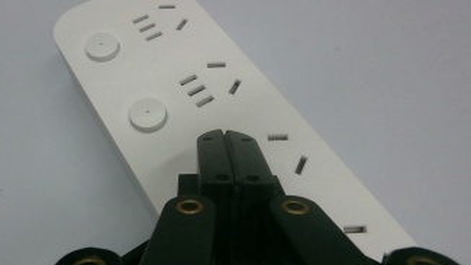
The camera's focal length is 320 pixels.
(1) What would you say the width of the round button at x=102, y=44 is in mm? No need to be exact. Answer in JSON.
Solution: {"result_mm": 14}
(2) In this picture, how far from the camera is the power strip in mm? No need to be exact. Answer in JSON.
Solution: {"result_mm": 129}
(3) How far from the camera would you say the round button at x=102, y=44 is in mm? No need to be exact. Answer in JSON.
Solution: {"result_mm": 135}
